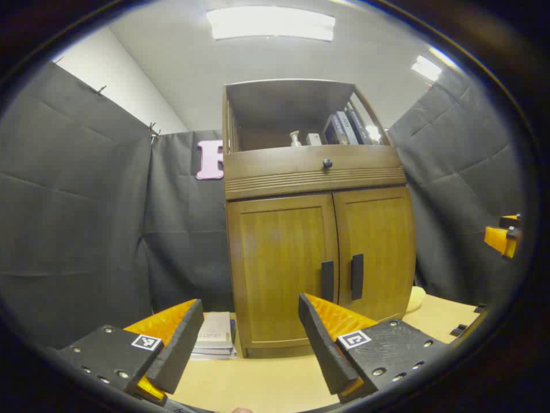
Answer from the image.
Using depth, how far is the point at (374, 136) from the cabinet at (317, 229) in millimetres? 533
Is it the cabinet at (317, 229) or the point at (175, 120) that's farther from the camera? point at (175, 120)
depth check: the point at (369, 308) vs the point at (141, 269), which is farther point at (141, 269)
